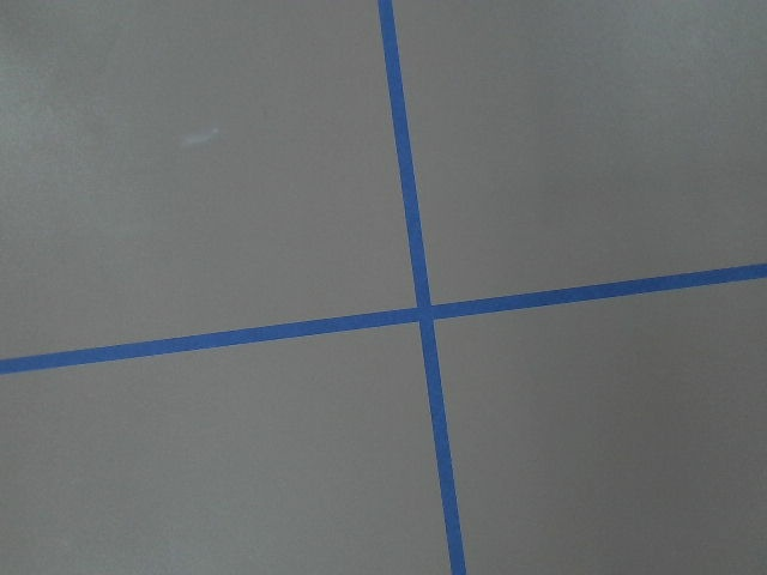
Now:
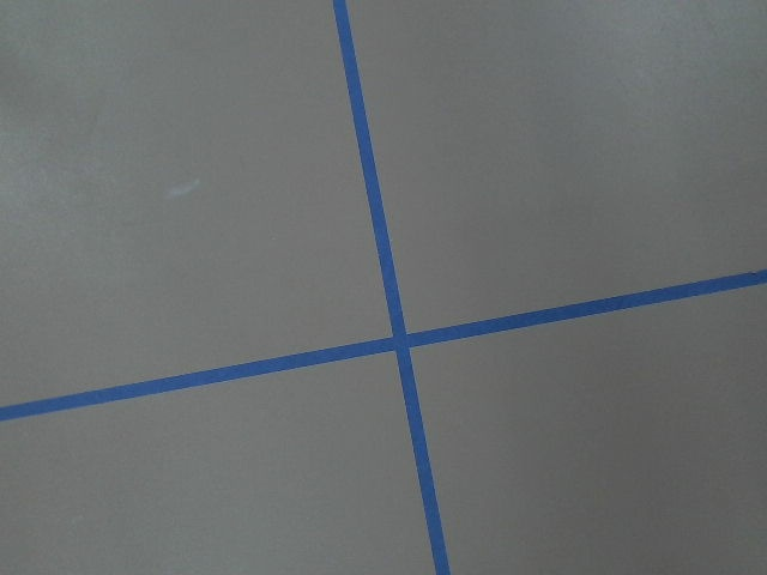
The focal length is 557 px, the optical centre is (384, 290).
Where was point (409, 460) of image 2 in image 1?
[427, 436]
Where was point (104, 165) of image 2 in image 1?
[116, 107]
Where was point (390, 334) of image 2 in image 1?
[414, 305]
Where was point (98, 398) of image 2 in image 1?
[101, 355]
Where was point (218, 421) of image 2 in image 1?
[228, 386]
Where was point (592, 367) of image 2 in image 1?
[623, 349]
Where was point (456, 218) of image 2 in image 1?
[490, 185]
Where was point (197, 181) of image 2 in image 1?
[215, 129]
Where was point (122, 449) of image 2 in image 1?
[125, 411]
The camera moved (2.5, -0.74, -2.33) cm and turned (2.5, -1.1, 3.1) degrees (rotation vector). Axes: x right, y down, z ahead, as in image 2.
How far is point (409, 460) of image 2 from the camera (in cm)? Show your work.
In image 1: (427, 436)
Lens distortion: small
With the camera's turn undone = (427, 436) rotated by (-2.5, 1.1, -3.1) degrees = (447, 460)
Disparity in x = 447 - 409 = 38 px
Pixels from centre = 447 - 384 = 63 px
Depth = (focal length × move right - pixels from centre × move ahead) / disparity = (557 × 2.5 - 63 × (-2.33)) / 38 = (1392.5 - (-146.79)) / 38 = 1539.29 / 38 = 40.5 cm
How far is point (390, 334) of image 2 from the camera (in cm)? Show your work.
In image 1: (414, 305)
Lens distortion: small
With the camera's turn undone = (414, 305) rotated by (-2.5, 1.1, -3.1) degrees = (426, 327)
Disparity in x = 426 - 390 = 36 px
Pixels from centre = 426 - 384 = 42 px
Depth = (focal length × move right - pixels from centre × move ahead) / disparity = (557 × 2.5 - 42 × (-2.33)) / 36 = (1392.5 - (-97.86)) / 36 = 1490.36 / 36 = 41.4 cm
